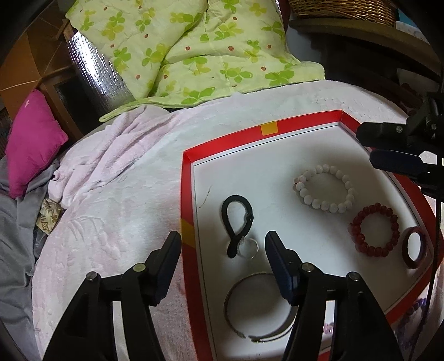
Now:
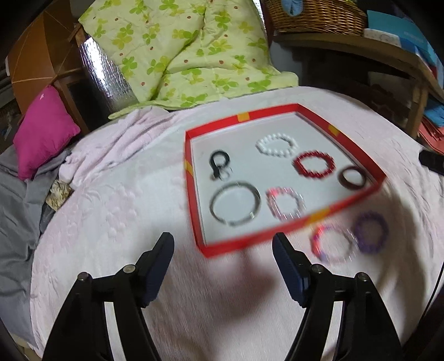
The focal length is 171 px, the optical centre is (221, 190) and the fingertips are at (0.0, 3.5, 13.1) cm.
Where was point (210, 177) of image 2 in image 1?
[223, 250]
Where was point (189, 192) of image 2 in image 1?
[189, 281]
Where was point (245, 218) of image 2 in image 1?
[273, 333]
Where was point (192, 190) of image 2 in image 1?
[194, 281]
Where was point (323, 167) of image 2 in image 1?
[386, 234]
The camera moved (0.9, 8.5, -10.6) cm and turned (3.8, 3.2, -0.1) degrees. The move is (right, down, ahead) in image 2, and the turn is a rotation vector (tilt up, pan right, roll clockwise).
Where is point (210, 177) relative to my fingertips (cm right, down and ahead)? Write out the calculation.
Match in image 1: (223, 250)
Lens distortion: small
With the camera's turn undone = (223, 250) rotated by (-3.8, -3.2, 0.1) degrees = (213, 263)
Parallax in y = 263 − 177 = 86 px
Pixels from centre = 263 − 190 = 73 px
Depth = (focal length × move down − pixels from centre × move ahead) ÷ parallax = (171 × 8.5 − 73 × (-10.6)) ÷ 86 = (1453.5 − (-773.8)) ÷ 86 = 2227.3 ÷ 86 = 25.9 cm
Right of the camera = (x − centre x) × depth ÷ focal length = (210 − 221) × 25.9 ÷ 171 = -1.7 cm
Down from the camera = (y − centre y) × depth ÷ focal length = (177 − 190) × 25.9 ÷ 171 = -2.0 cm
Offset = (right, down, depth) − fingertips = (-1.7, -2.0, 25.9) − (0.0, 3.5, 13.1) = (-1.7, -5.5, 12.8) cm
Between the fingers? no
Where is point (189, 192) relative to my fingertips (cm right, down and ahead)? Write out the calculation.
Match in image 1: (189, 281)
Lens distortion: too large to triangulate
Depth ≈ 21.5 cm
Right of the camera = (x − centre x) × depth ÷ focal length = (189 − 221) × 21.5 ÷ 171 = -4.0 cm
Down from the camera = (y − centre y) × depth ÷ focal length = (192 − 190) × 21.5 ÷ 171 = 0.3 cm
Offset = (right, down, depth) − fingertips = (-4.0, 0.3, 21.5) − (0.0, 3.5, 13.1) = (-4.0, -3.2, 8.4) cm
Between the fingers? no
